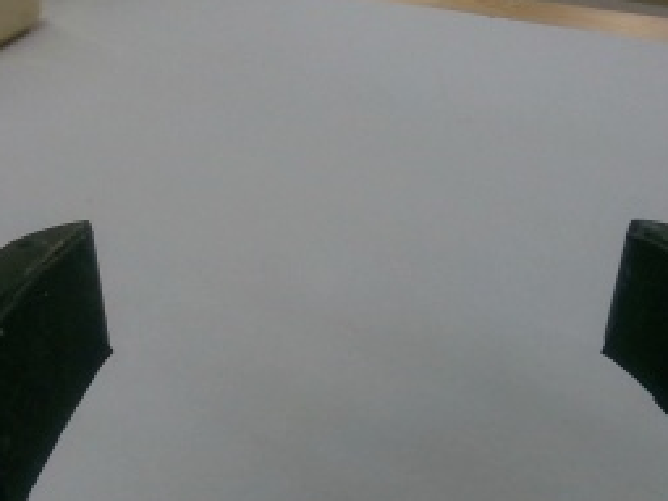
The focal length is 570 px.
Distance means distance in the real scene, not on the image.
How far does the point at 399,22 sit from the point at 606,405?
289 mm

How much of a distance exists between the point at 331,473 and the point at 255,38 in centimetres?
28.8

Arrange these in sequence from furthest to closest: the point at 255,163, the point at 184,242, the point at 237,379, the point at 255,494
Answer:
the point at 255,163, the point at 184,242, the point at 237,379, the point at 255,494

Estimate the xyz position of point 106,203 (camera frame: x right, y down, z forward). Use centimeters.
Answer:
(-9.6, -2.0, 23.8)

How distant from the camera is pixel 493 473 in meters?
0.153

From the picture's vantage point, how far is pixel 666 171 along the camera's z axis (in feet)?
0.834

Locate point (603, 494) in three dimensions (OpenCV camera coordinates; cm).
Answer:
(7.0, 6.4, 14.9)

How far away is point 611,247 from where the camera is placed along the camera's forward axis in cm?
21.8

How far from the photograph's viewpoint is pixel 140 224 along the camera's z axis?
0.749 feet

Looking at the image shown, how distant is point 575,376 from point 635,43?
265mm

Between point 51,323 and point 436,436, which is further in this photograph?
point 436,436

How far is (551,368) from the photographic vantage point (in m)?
0.178

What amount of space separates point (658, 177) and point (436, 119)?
0.103 metres

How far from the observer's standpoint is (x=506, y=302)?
7.82 inches

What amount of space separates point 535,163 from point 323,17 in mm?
197

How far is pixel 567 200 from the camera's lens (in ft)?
0.786

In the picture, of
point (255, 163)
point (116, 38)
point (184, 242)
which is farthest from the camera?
point (116, 38)

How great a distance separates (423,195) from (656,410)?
11.8 centimetres

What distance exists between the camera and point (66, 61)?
0.334 metres

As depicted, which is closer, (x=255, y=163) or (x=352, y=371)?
(x=352, y=371)

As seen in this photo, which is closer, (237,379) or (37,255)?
(37,255)

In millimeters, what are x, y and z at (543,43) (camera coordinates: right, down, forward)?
(128, -126, 353)

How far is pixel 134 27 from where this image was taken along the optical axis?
0.370 metres
